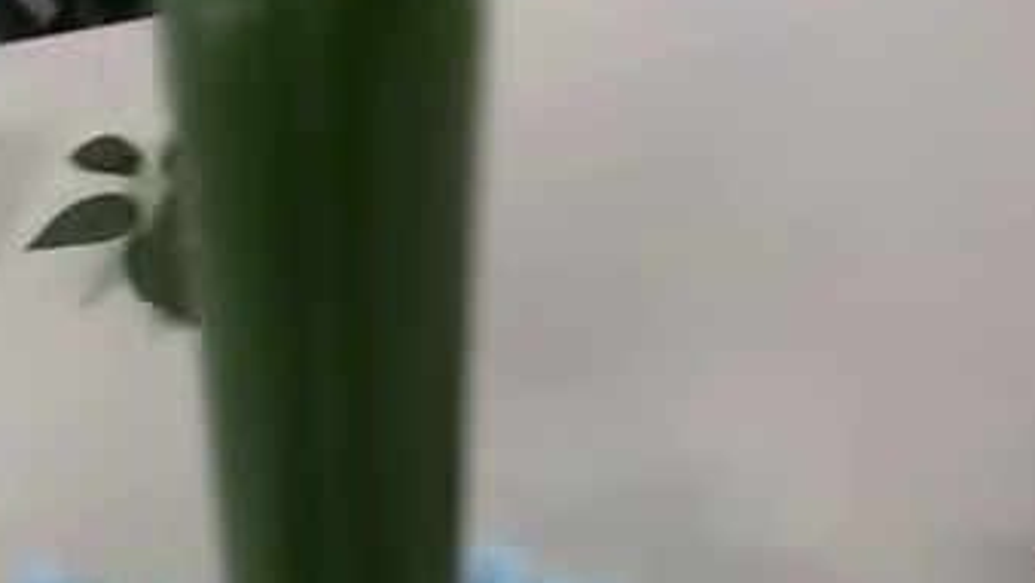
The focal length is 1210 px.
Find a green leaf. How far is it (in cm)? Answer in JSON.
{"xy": [99, 218], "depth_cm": 61.3}
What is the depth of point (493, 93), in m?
0.504
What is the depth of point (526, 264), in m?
0.447
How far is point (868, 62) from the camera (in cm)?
39.8
